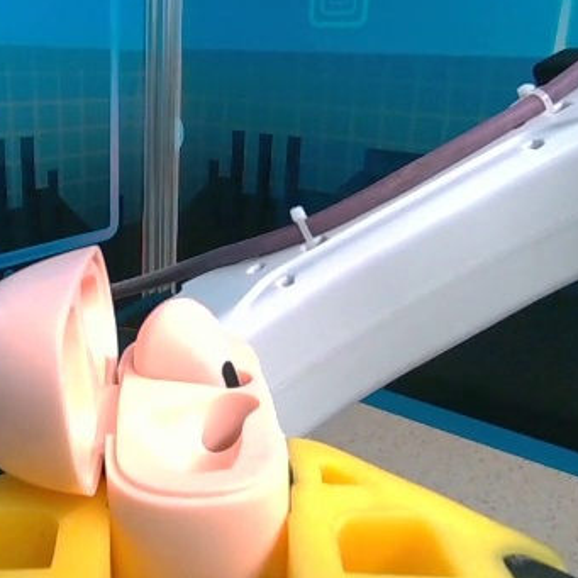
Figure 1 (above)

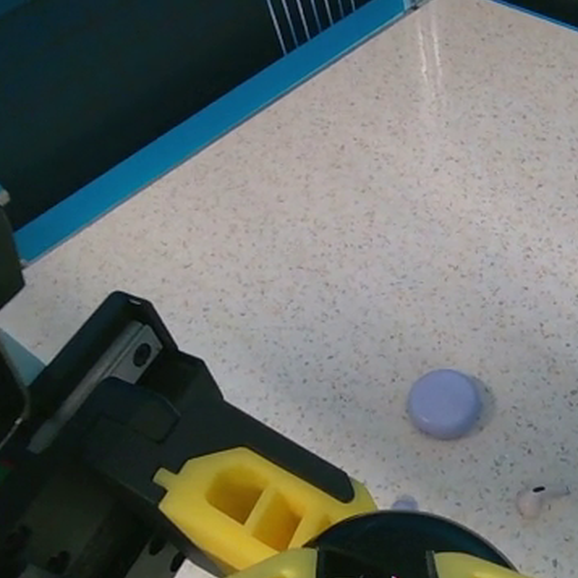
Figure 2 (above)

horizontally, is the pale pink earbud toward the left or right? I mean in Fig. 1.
left
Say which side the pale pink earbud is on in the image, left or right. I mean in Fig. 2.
right
